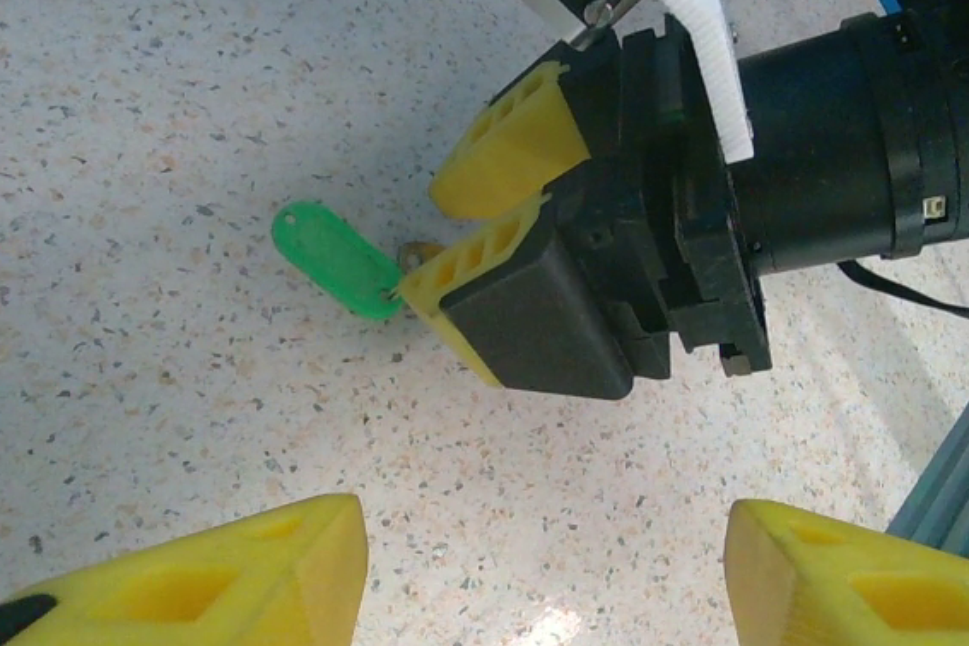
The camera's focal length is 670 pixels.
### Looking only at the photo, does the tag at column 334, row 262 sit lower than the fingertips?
no

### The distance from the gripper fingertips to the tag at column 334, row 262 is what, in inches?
approx 6 inches

